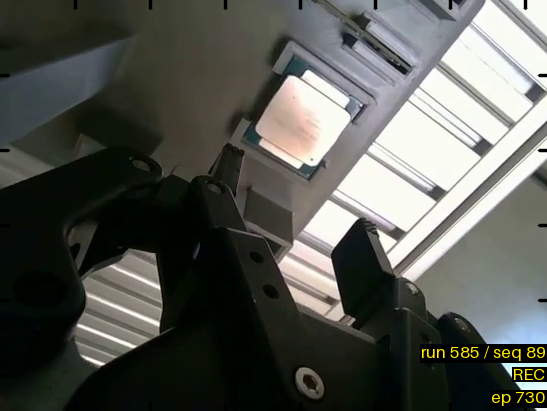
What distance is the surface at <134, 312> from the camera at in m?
0.313 m

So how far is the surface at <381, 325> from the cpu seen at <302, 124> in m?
0.132 m

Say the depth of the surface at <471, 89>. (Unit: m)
0.219 m

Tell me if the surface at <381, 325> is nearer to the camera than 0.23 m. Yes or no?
yes

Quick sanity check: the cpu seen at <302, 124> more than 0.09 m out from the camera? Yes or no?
yes

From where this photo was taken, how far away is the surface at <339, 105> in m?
0.205 m

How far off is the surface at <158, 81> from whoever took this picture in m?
0.211 m

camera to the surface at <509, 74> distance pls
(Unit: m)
0.214 m

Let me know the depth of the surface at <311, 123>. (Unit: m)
0.208 m

